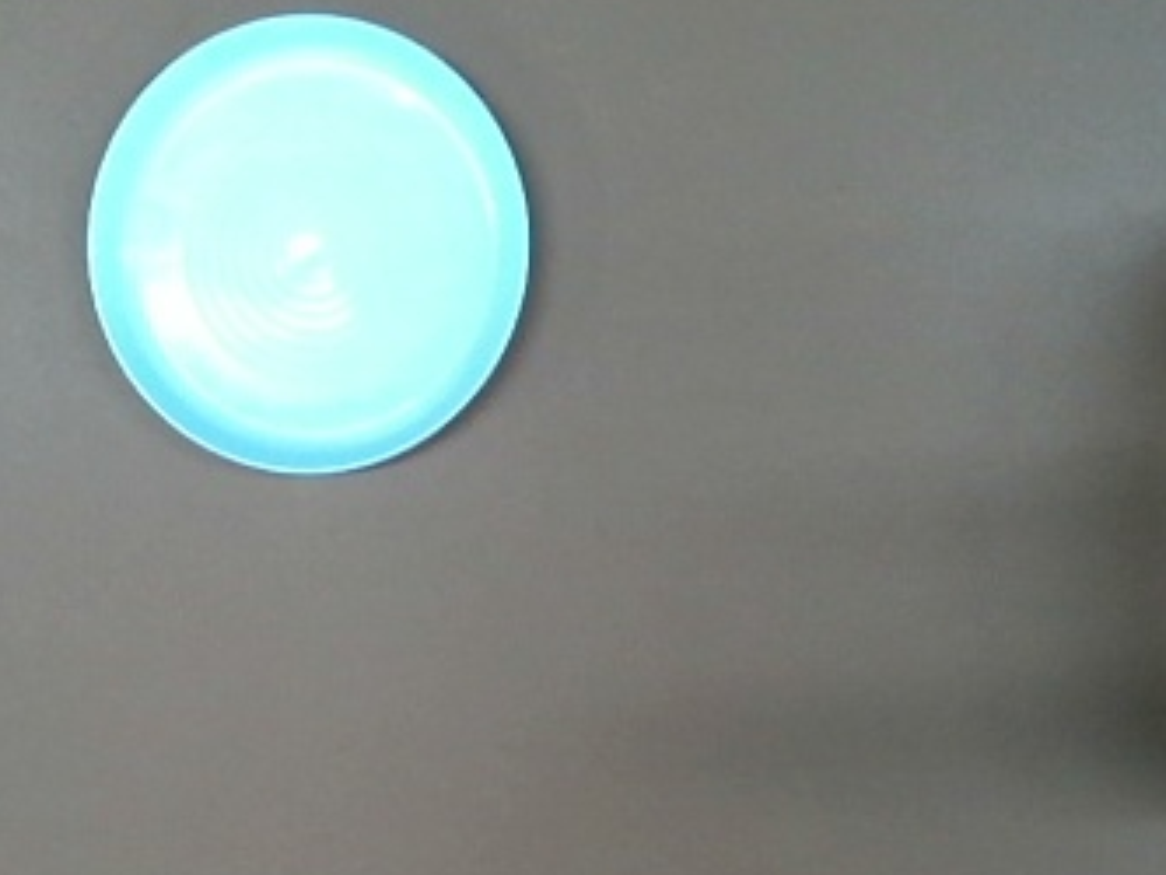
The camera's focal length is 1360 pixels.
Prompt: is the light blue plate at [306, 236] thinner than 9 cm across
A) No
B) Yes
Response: A)

